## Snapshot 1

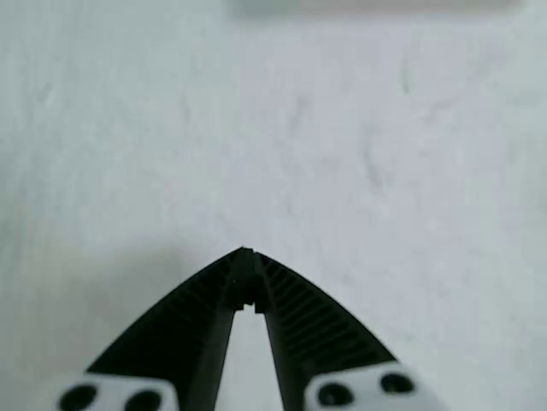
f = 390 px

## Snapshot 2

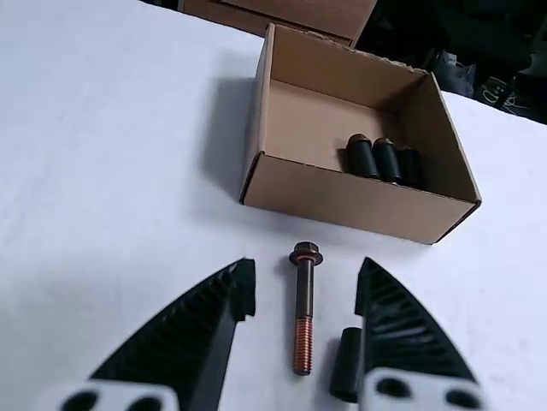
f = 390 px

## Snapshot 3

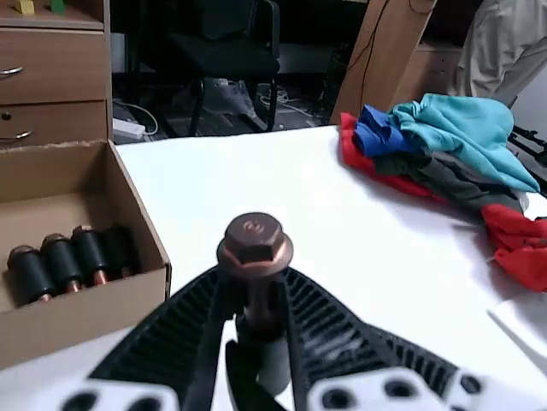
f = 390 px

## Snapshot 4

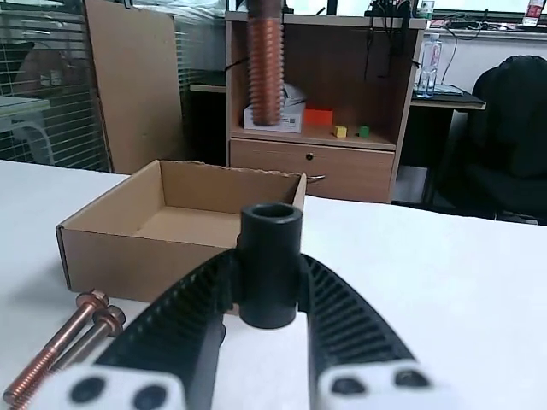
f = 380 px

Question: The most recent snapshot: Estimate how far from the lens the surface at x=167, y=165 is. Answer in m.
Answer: 0.402 meters

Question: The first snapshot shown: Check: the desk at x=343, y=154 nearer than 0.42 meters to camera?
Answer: Yes

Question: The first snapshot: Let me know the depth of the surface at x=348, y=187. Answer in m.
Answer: 0.181 meters

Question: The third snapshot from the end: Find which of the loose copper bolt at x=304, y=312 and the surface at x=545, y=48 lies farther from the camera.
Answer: The surface at x=545, y=48

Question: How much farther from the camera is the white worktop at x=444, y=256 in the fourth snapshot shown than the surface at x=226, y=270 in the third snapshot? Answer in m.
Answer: 0.246 meters

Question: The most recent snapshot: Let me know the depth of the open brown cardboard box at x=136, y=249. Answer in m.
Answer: 0.258 meters

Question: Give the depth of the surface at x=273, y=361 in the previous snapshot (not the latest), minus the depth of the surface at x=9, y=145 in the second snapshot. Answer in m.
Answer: -0.110 meters

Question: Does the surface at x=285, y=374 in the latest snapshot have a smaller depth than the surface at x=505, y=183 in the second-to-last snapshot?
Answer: Yes

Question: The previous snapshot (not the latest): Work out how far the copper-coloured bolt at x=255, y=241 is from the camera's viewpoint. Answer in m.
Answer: 0.107 meters

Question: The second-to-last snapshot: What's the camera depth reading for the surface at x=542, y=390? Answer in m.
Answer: 0.295 meters

